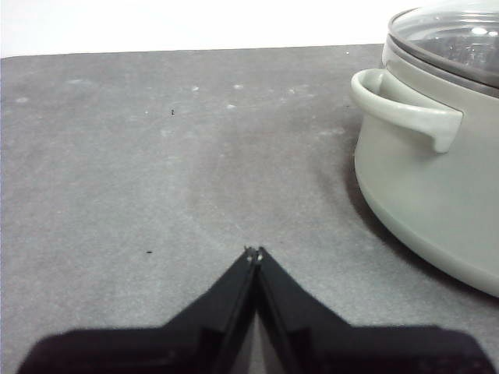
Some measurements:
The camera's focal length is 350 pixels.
Q1. I want to point straight at the pot at column 426, row 151. In my camera view, up or down?
(a) down (b) up
A1. b

Q2. Find how much the lid at column 453, row 35 is above or below the end effector axis, per the wrist camera.
(a) 0.09 m up (b) 0.09 m down
A2. a

Q3. Do we move right or left to line up with the pot at column 426, row 151?
(a) left (b) right
A3. b

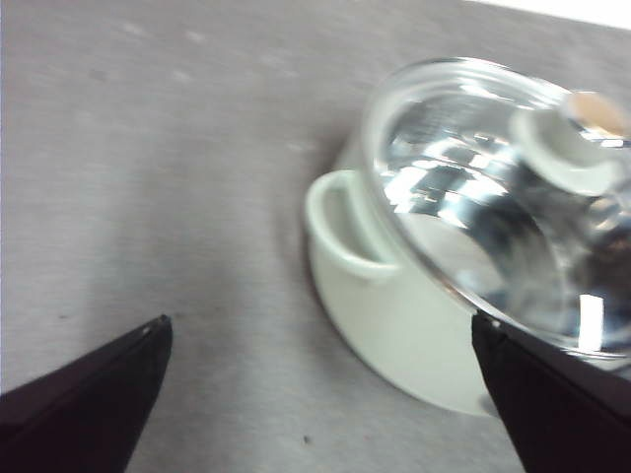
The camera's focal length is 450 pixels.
Q4. Do we move right or left to line up with the lid at column 500, row 174?
(a) left (b) right
A4. b

